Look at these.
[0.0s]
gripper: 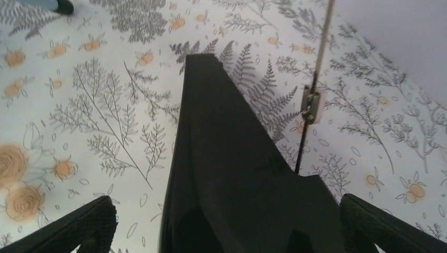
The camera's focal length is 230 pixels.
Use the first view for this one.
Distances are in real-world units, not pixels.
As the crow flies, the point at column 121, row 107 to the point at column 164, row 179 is 3.3 in.
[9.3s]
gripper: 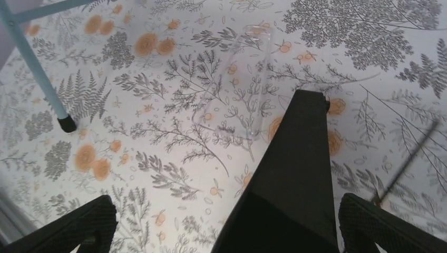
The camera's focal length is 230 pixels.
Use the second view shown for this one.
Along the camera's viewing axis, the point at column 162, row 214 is 10.6 in out.
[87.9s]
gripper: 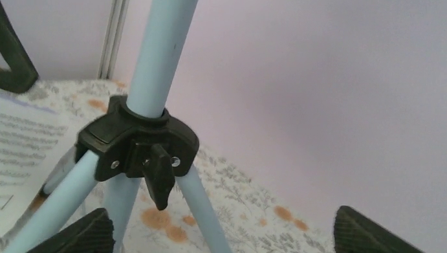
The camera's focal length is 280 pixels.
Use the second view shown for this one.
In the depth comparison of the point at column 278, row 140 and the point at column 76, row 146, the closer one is the point at column 278, row 140.
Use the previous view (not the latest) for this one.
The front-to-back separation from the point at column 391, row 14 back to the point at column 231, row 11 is 2.9 in.
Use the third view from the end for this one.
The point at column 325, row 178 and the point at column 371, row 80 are 5.0 in apart.
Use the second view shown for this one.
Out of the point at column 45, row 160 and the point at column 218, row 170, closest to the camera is the point at column 218, row 170.
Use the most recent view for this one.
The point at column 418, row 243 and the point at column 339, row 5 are 16.9 in apart.
